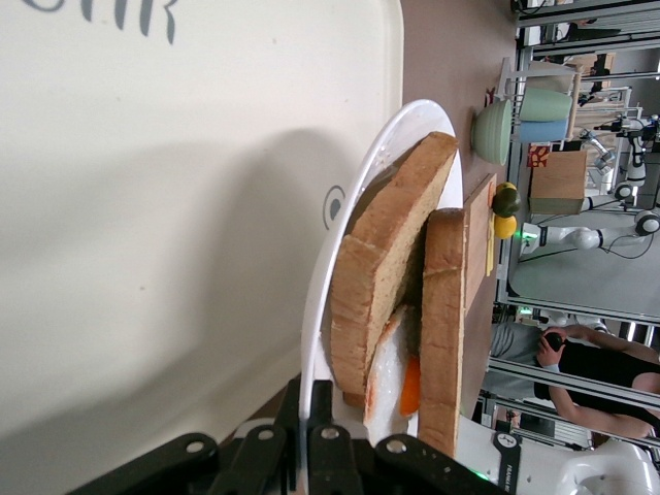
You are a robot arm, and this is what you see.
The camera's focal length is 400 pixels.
### Next: depth of the spot at pixel (x=230, y=352) minus depth of the spot at pixel (x=113, y=278). Round it. Write numbers in words.
six centimetres

### distance from the spot at pixel (x=401, y=119) to the spot at pixel (x=191, y=380)? Round it. Write numbers in words.
fifteen centimetres

### depth of the spot at pixel (x=375, y=170)
Round it. Write numbers in words.
seventeen centimetres

### Not the pixel distance, the real one: how far is the spot at pixel (x=304, y=175) from the spot at pixel (x=375, y=170)? Round it. Write numbers in words.
nine centimetres

### Tell me how far into the scene the spot at pixel (x=401, y=119) sits, measured from the camera. Round it. Write numbers in words.
sixteen centimetres

### camera distance: the spot at pixel (x=304, y=175) less than the spot at pixel (x=359, y=198)? Return a boolean.
false

### does the spot at pixel (x=191, y=380) exceed 10 centimetres in distance from the camera
Return a boolean.
true

